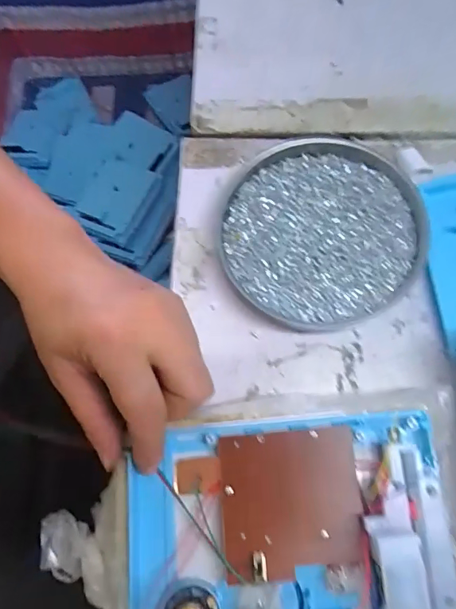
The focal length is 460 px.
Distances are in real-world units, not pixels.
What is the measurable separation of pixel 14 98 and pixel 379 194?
1098 millimetres

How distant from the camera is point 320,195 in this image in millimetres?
330

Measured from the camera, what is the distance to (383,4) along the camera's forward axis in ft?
1.29

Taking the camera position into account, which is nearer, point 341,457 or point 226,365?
point 341,457

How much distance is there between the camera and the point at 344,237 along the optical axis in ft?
1.06

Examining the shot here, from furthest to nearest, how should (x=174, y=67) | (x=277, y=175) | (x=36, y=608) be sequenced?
1. (x=174, y=67)
2. (x=36, y=608)
3. (x=277, y=175)

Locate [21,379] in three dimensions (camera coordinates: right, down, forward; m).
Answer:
(-0.156, 0.058, 0.360)

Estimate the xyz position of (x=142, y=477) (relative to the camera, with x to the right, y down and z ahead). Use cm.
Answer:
(-4.6, 9.6, 25.2)

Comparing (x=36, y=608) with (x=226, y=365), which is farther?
(x=36, y=608)

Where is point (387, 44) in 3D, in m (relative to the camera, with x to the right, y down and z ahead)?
(0.127, -0.206, 0.376)

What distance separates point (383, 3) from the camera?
1.288 feet

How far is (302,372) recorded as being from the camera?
0.30m

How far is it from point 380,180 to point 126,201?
0.70 metres

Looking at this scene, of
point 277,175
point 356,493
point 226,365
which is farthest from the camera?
point 277,175

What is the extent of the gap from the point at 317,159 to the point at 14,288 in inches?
8.62

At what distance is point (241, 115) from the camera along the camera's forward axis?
36.3 cm

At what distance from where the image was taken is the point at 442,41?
37.2 centimetres

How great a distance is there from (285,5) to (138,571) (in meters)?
0.42

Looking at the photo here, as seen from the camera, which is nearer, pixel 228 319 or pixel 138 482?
pixel 138 482

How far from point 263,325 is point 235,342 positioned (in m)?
0.02

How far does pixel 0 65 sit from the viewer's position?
1198mm

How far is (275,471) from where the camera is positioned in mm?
244

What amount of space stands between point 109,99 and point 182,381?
46.36 inches
